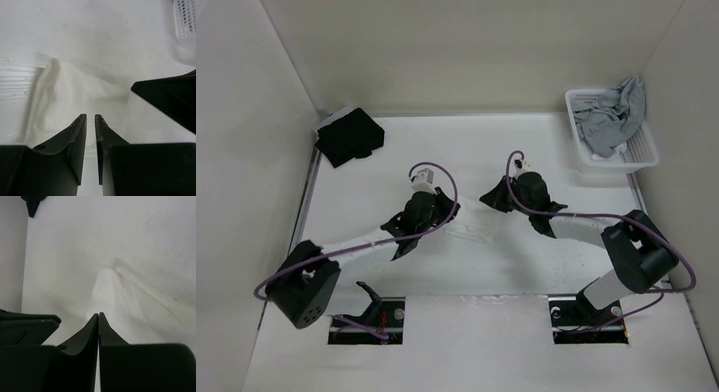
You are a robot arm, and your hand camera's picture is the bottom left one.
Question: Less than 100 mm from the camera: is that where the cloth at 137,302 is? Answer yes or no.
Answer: No.

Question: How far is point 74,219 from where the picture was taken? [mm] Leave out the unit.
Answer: 356

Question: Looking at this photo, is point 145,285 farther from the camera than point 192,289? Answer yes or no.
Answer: Yes.

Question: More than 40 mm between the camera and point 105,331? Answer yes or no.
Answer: Yes.

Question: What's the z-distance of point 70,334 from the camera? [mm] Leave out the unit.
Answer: 364

